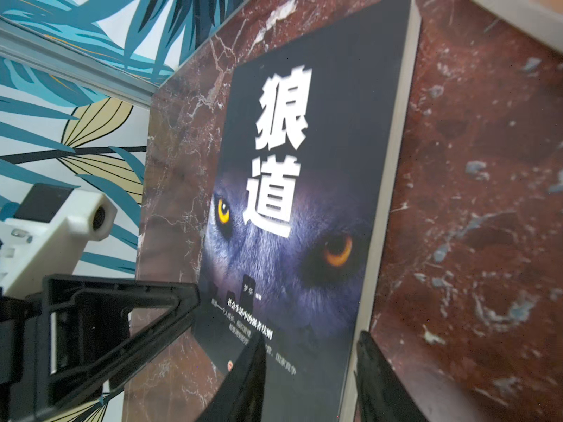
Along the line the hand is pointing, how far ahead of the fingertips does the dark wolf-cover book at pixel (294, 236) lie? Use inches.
1.9 inches.
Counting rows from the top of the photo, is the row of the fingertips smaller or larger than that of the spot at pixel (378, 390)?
Smaller.
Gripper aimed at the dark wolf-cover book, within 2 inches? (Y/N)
Y.
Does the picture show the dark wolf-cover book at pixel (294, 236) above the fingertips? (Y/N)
Y.
